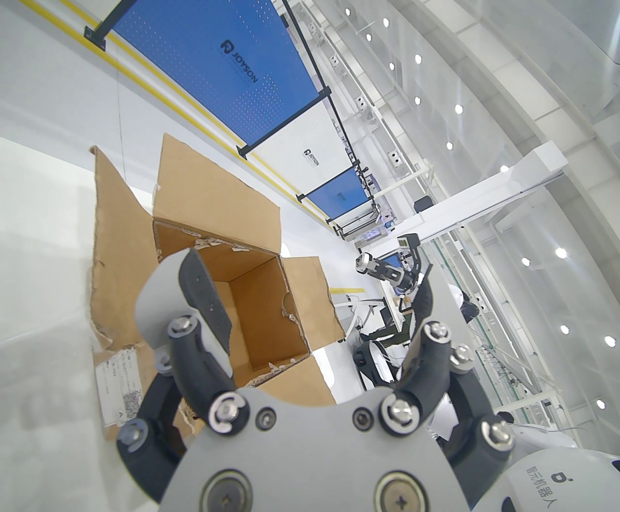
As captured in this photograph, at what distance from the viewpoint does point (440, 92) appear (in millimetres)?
6401

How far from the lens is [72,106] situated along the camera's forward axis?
1.018 meters

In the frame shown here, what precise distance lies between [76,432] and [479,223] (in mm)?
8594

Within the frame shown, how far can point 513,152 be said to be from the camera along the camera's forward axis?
5.355 meters

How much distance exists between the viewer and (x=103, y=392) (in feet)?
0.938

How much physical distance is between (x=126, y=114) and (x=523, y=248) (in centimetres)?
866.9

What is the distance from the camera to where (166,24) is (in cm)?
139.2

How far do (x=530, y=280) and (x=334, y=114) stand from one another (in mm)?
7368

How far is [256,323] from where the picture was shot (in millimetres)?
567

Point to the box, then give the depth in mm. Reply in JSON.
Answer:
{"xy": [218, 203], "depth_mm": 386}

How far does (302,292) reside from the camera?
0.568 meters

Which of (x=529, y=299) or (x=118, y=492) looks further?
(x=529, y=299)

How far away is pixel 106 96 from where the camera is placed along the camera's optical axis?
4.035ft

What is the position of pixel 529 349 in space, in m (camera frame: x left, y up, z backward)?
(-6.117, -2.685, -6.253)

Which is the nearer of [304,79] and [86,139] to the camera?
[86,139]

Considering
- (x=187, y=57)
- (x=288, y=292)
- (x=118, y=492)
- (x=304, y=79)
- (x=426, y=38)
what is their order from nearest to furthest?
(x=118, y=492) → (x=288, y=292) → (x=187, y=57) → (x=304, y=79) → (x=426, y=38)

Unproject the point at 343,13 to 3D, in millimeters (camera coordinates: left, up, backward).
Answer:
(-880, 7980, -7130)

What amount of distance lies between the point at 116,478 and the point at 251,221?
41.9 centimetres
